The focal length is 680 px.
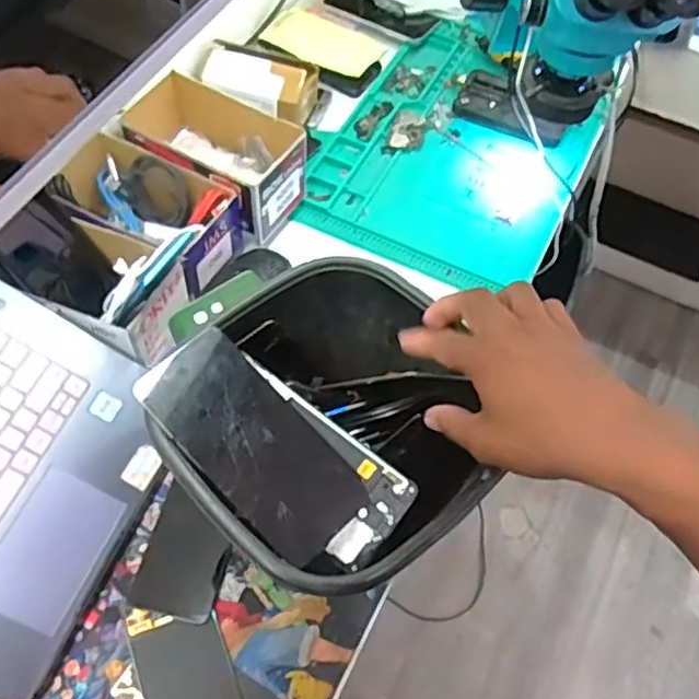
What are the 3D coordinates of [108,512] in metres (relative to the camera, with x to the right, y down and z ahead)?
(-0.211, 0.143, 0.594)

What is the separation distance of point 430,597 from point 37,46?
1607mm

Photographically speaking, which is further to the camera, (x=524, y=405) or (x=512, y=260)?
(x=512, y=260)

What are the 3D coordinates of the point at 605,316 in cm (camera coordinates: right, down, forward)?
(65.6, -8.3, 175.5)

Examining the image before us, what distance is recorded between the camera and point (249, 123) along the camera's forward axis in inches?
30.30

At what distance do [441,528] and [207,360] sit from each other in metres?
0.188

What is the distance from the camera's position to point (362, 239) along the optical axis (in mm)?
814

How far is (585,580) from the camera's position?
1.383m

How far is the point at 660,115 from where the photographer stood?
1157 mm

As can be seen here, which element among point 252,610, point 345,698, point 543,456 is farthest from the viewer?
point 345,698

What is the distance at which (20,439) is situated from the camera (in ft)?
1.908

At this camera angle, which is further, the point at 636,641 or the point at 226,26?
the point at 636,641

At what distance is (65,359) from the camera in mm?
618

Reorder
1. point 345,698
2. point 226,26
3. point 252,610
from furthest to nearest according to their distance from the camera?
point 345,698
point 226,26
point 252,610

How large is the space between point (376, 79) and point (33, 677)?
0.822 metres

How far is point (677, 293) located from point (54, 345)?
1618 mm

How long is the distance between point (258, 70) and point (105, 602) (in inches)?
24.83

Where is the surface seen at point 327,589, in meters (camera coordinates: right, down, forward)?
(-0.013, 0.140, 0.393)

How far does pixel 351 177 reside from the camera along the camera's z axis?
2.817ft

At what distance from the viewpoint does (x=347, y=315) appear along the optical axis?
545 mm

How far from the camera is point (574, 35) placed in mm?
666

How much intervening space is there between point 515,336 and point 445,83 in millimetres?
676

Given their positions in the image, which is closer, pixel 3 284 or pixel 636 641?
pixel 3 284
